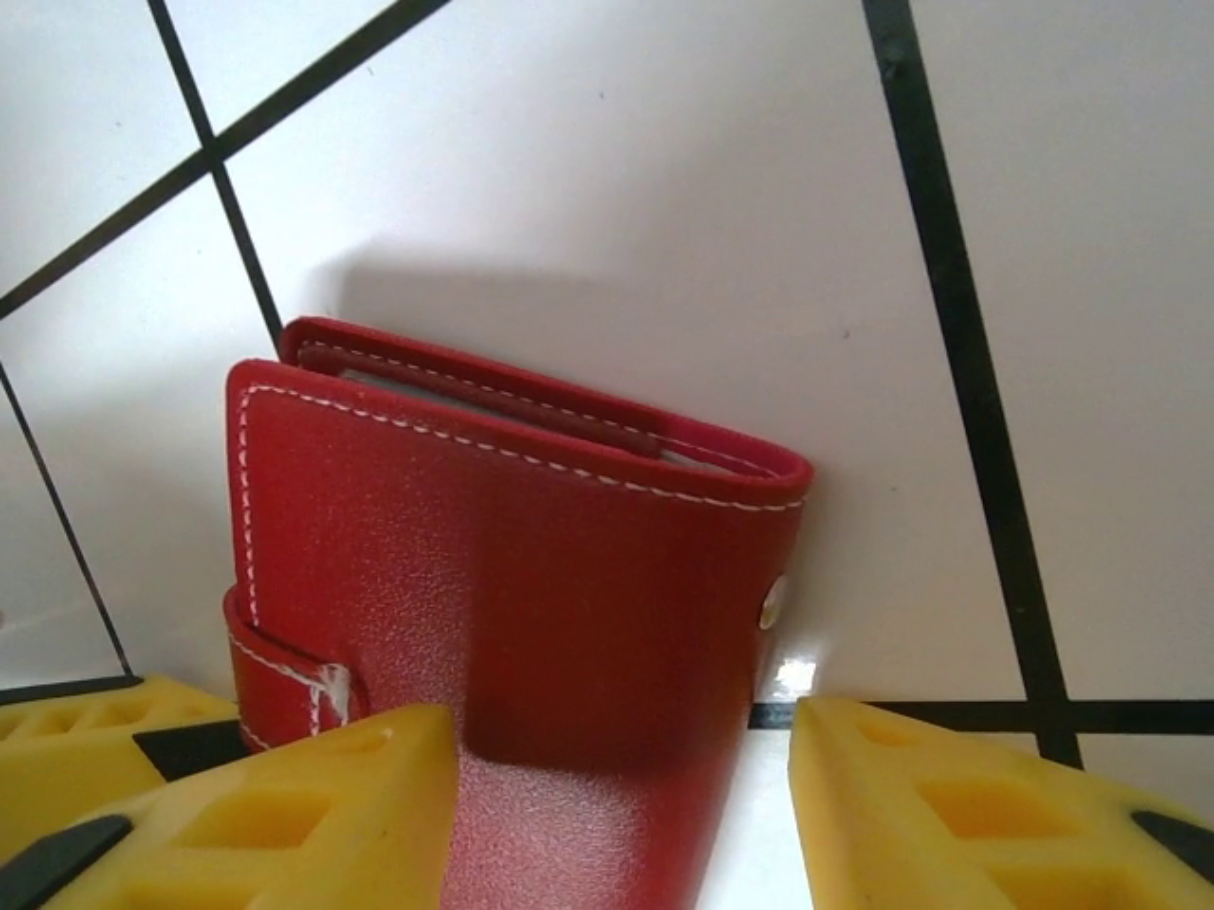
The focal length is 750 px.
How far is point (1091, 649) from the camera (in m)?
0.076
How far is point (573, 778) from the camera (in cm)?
9.4
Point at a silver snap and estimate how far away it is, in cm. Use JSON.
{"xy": [772, 605], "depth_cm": 8.9}
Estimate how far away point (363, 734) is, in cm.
8.0
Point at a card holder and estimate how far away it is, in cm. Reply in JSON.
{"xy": [551, 558], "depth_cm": 8.4}
